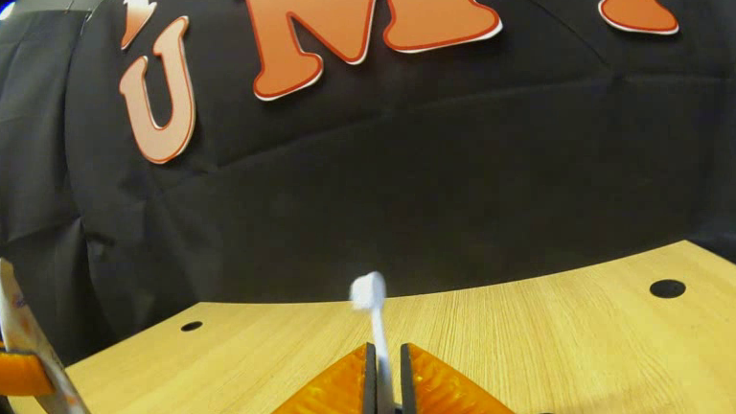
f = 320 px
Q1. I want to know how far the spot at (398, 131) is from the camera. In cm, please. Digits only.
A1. 39

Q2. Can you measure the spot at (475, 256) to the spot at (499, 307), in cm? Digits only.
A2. 9

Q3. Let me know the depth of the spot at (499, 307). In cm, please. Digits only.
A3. 36

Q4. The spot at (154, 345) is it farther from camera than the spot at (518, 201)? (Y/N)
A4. Y

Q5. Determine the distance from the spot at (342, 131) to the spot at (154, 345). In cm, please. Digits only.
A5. 58

